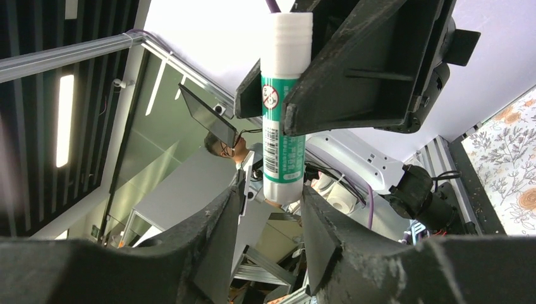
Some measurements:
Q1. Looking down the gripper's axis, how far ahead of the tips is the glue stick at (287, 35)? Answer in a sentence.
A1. The glue stick at (287, 35) lies ahead of the gripper tips, along the gripper axis, by 1.2 cm.

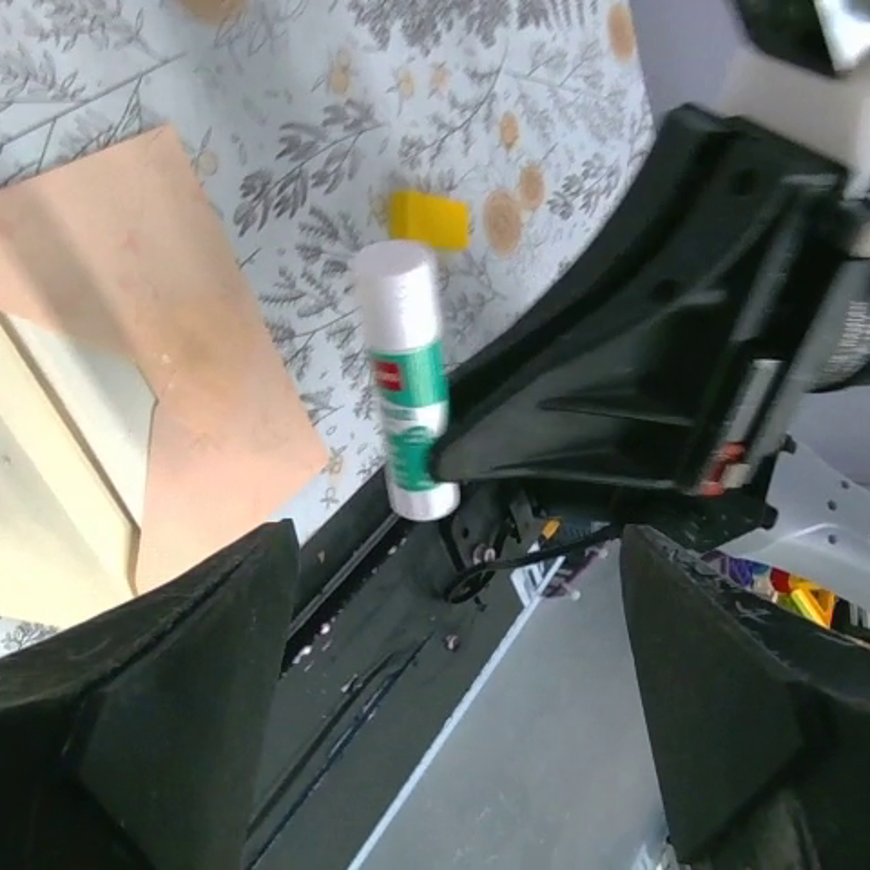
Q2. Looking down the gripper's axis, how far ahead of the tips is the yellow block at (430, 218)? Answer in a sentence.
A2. The yellow block at (430, 218) lies ahead of the gripper tips, along the gripper axis, by 27.1 cm.

